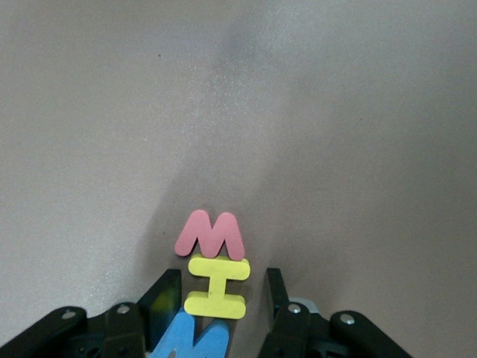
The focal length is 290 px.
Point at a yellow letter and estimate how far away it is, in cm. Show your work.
Location: (217, 287)
Edge pixels: (214, 317), (220, 256)
Apparent size = sqrt((220 - 214)**2 + (317 - 256)**2) = 61 px
Physical size ~ 3.1 cm
Distance from the camera = focal length * physical size / apparent size = 290 * 3.1 / 61 = 14.7 cm
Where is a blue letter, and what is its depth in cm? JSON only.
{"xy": [189, 339], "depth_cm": 14.6}
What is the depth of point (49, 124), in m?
0.151
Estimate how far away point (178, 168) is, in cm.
15.3
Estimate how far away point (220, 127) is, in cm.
15.4
